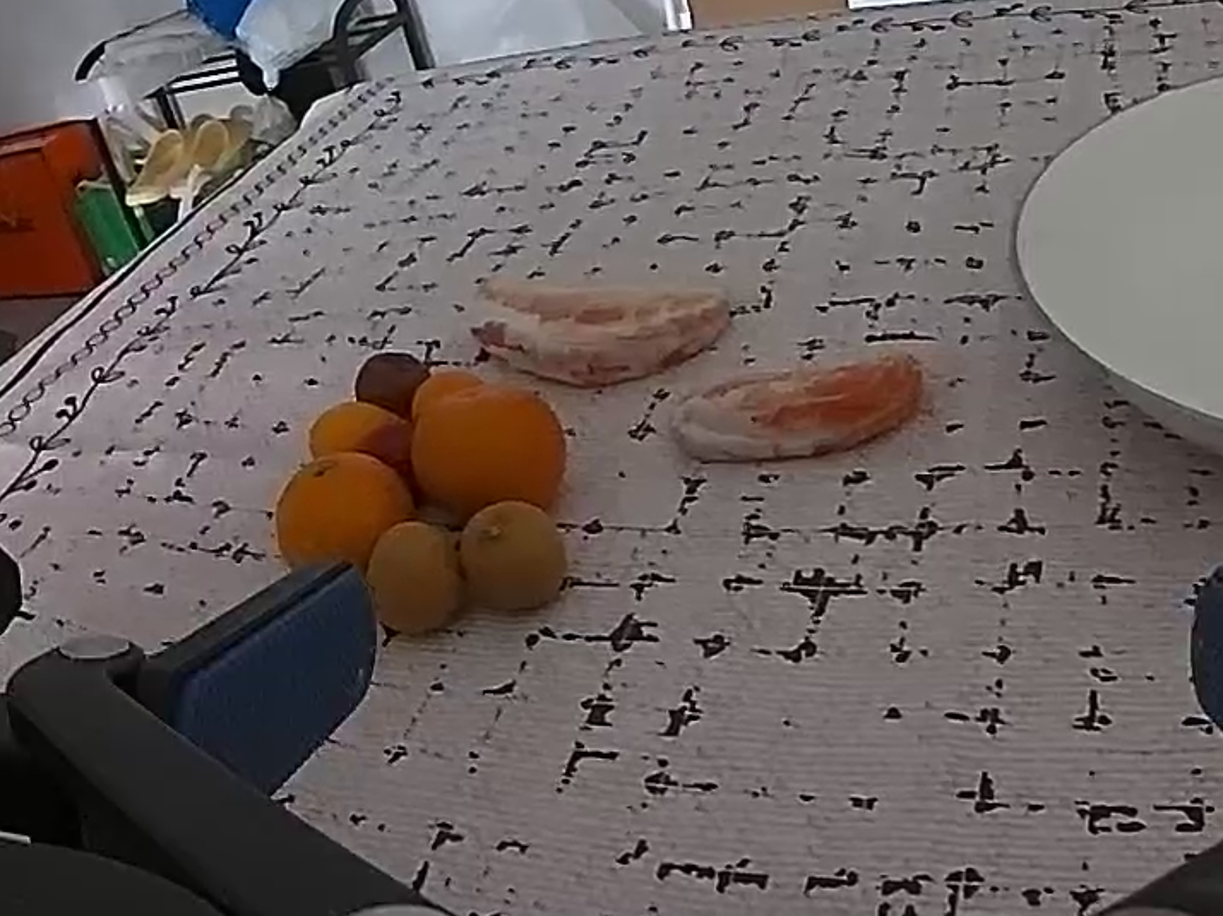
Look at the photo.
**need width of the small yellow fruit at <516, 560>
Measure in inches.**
1.0 in

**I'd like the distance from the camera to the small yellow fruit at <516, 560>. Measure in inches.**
11.5 in

